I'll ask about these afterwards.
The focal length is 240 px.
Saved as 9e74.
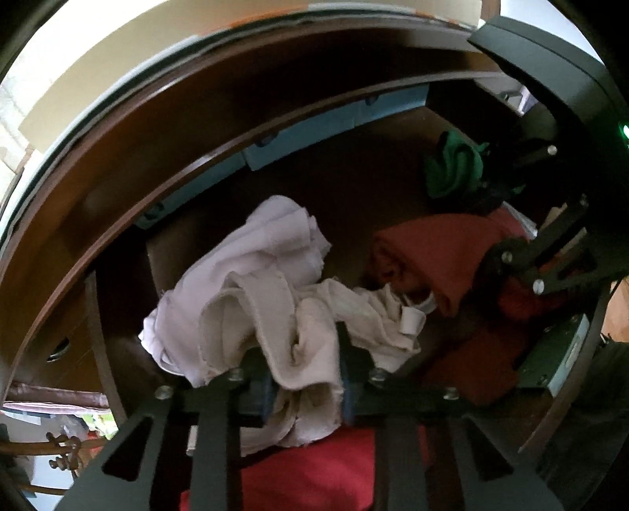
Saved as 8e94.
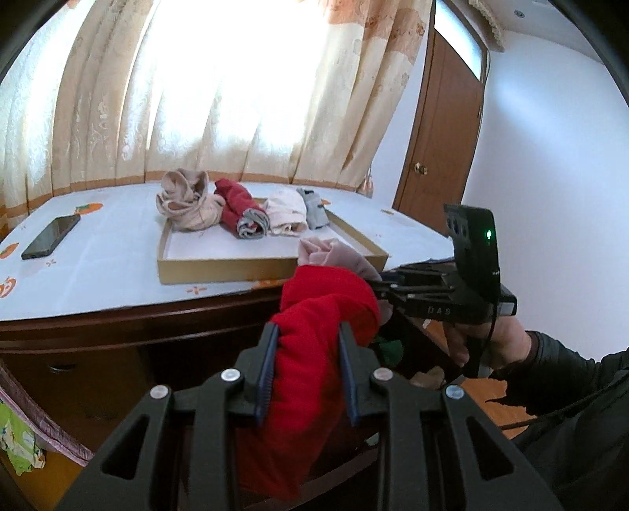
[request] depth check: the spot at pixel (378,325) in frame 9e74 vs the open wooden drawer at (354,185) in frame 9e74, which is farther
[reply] open wooden drawer at (354,185) in frame 9e74
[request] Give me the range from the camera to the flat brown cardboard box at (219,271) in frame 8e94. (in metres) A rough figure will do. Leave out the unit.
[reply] 0.23
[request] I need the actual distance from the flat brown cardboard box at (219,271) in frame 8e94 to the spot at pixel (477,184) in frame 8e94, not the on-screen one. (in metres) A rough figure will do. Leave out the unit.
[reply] 1.85
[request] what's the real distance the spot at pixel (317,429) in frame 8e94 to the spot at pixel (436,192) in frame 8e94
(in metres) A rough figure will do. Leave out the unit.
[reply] 1.51
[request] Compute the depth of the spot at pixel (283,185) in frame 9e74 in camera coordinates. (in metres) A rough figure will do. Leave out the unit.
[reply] 0.18
